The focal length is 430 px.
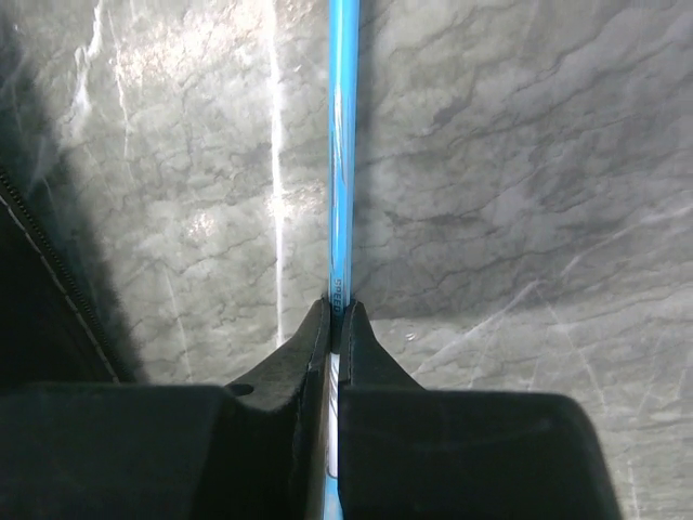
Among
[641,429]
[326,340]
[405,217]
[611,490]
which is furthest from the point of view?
[641,429]

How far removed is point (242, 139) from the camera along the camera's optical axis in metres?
0.12

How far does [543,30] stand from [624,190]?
0.05 meters

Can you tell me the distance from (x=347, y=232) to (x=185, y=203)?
0.05 m

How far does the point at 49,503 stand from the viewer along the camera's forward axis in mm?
28

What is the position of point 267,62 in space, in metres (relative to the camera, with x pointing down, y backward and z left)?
(-0.051, -0.111, 0.023)

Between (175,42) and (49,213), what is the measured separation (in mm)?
81

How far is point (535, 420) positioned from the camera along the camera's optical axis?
0.103ft

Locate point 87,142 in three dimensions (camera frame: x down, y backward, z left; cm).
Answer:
(-3.6, -13.0, 8.3)

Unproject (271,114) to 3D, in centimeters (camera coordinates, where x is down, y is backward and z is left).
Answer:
(-4.0, -11.8, 2.3)

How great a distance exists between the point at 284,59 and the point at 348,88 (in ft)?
0.06

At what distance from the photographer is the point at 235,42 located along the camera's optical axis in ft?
0.36

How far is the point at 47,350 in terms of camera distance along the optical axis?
0.506 feet

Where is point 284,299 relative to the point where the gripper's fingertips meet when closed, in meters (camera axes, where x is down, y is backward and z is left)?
(-0.004, -0.004, 0.020)

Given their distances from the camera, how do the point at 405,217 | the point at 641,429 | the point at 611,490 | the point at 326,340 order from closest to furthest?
the point at 611,490, the point at 326,340, the point at 405,217, the point at 641,429

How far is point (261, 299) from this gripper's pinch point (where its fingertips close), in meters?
0.03

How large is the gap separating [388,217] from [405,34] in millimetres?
50

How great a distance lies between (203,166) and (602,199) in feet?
0.38

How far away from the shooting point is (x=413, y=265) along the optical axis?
0.14 meters

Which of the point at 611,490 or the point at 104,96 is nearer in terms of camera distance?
the point at 611,490

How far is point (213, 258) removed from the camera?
14.7 centimetres

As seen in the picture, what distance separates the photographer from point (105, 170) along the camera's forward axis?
135mm

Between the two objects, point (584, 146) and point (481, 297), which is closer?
point (584, 146)

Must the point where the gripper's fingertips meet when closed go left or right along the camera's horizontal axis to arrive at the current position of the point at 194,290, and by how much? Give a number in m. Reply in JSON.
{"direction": "left", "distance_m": 0.054}

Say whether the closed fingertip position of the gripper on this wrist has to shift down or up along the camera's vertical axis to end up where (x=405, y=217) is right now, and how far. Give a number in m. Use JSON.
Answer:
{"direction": "up", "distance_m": 0.031}

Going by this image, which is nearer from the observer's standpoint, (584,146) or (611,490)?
(611,490)

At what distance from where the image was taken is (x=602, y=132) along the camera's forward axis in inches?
4.30
